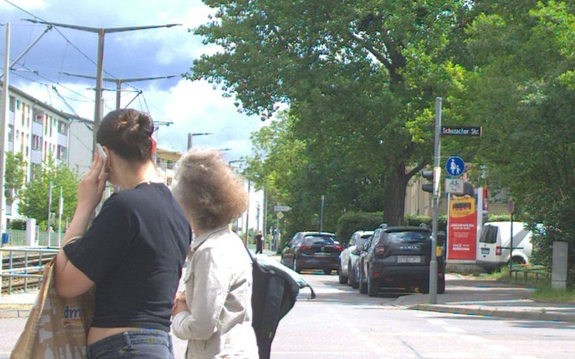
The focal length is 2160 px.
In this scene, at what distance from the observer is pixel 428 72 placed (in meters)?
79.6

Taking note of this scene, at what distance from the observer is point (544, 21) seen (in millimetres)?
52192

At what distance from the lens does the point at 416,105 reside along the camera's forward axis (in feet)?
262

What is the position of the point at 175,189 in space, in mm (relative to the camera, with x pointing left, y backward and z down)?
(336, -6535, 29)

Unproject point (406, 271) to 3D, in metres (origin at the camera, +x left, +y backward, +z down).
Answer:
(-2.77, -49.92, 2.11)

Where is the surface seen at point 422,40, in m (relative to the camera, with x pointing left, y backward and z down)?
(-4.94, -79.03, -5.05)

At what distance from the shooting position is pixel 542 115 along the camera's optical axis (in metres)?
44.5

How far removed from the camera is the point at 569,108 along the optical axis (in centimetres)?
4428

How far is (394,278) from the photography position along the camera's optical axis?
5029 centimetres

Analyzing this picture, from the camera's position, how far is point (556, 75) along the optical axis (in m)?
49.1

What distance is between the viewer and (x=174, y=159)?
21.3 feet

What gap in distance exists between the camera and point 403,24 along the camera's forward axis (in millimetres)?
79530
